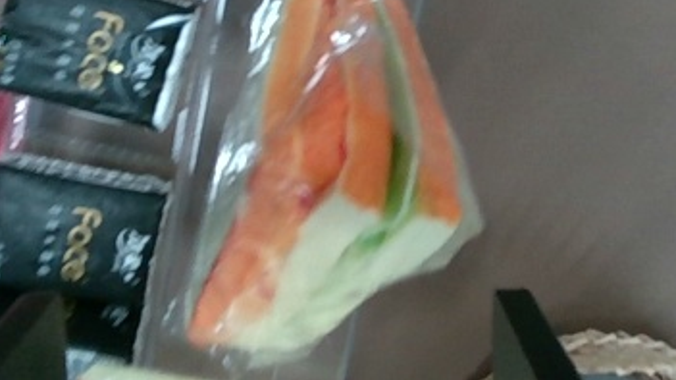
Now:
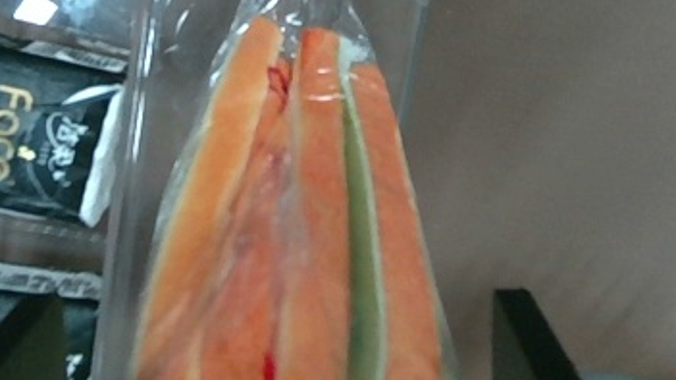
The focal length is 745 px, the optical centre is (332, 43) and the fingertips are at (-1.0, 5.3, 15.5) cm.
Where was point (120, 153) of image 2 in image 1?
[186, 72]
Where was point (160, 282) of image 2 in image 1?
[265, 102]
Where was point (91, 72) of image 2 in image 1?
[168, 5]
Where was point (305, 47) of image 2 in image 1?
out of view
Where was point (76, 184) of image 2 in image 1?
[152, 94]
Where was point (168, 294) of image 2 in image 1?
[271, 107]
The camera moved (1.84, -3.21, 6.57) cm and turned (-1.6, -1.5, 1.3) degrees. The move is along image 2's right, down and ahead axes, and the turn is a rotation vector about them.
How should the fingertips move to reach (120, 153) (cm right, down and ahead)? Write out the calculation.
In image 1: (186, 72)
Lens distortion: small
Corrected for the turn = (186, 72) rotated by (1.6, 1.5, -1.3) degrees = (207, 54)
Parallax in y = 54 - 153 = -99 px
Pixels from centre = 54 - 43 = 11 px
Depth = (focal length * move down - pixels from centre * move ahead) / parallax = (745 * (-3.21) - 11 * 6.57) / (-99) = (-2391.45 - 72.27) / (-99) = -2463.72 / (-99) = 24.9 cm
Right of the camera = (x - centre x) * depth / focal length = (120 - 332) * 24.9 / 745 = -7.1 cm
Down from the camera = (y - centre y) * depth / focal length = (153 - 43) * 24.9 / 745 = 3.7 cm
Offset = (right, down, depth) - fingertips = (-7.1, 3.7, 24.9) - (-1.0, 5.3, 15.5) = (-6.1, -1.6, 9.4) cm
If I closed now, would that point be between the fingertips? no
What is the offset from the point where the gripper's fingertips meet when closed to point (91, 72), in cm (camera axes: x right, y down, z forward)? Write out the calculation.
In image 1: (168, 5)
Lens distortion: small
Corrected for the turn = (168, 5) rotated by (1.6, 1.5, -1.3) degrees = (187, -12)
Parallax in x = 187 - 91 = 96 px
Pixels from centre = 187 - 332 = -145 px
Depth = (focal length * move right - pixels from centre * move ahead) / parallax = (745 * 1.84 - (-145) * 6.57) / 96 = (1370.8 - (-952.65)) / 96 = 2323.45 / 96 = 24.2 cm
Right of the camera = (x - centre x) * depth / focal length = (91 - 332) * 24.2 / 745 = -7.8 cm
Down from the camera = (y - centre y) * depth / focal length = (72 - 43) * 24.2 / 745 = 0.9 cm
Offset = (right, down, depth) - fingertips = (-7.8, 0.9, 24.2) - (-1.0, 5.3, 15.5) = (-6.8, -4.4, 8.7) cm
If I closed now, would that point be between the fingertips? no
